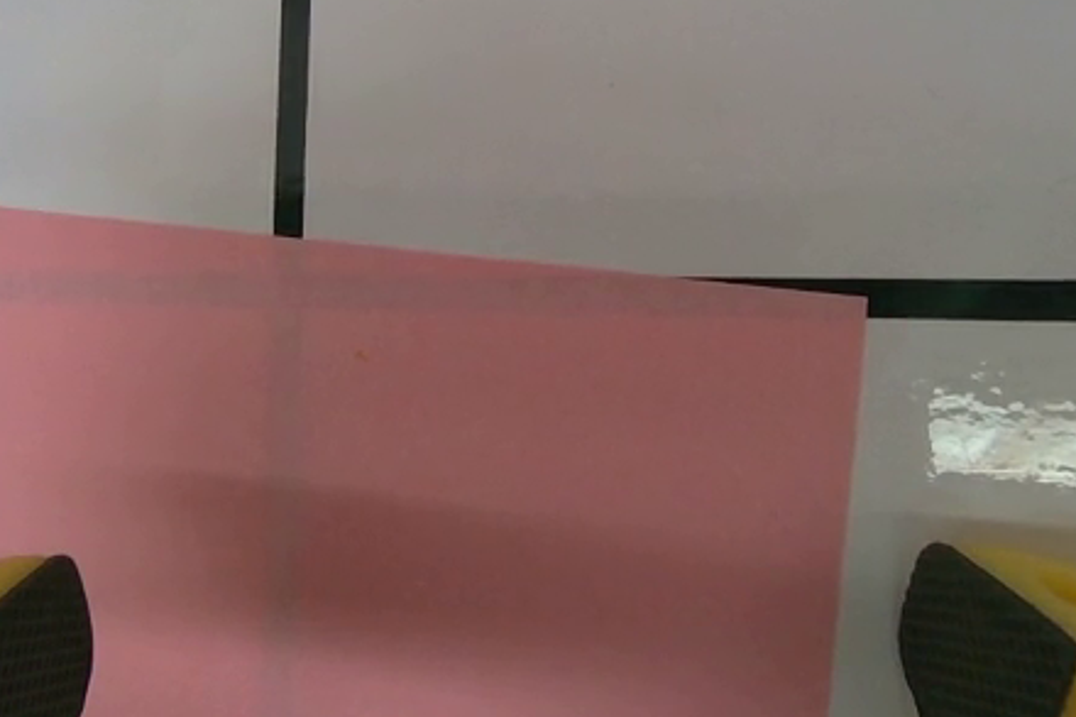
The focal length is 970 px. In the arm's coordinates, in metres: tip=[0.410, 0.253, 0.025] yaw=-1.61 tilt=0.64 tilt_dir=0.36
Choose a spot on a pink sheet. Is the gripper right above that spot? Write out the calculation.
Pink sheet: at (441, 539)
Going straight down, the gripper lands at: (530, 574)
Offset right in the picture ≈ -0.010 m
Offset up in the picture ≈ 0.004 m
Picture right, in the arm's axes = (cos(yaw), sin(yaw)) = (cos(-1.61), sin(-1.61)) = (-0.039, -0.999)
Picture up, in the arm's axes = (-sin(yaw), cos(yaw)) = (0.999, -0.039)
Move = offset right × picture right + offset up × picture up = -0.010 × (-0.039, -0.999) + 0.004 × (0.999, -0.039) = (0.004, 0.010) m
New position = tip + move = (0.410, 0.253) + (0.004, 0.010) = (0.414, 0.263) m
Length of the move = √(0.004² + 0.010²) = 0.011 m
Lined up (within 0.02 m)? 0.011 < 0.02, so yes
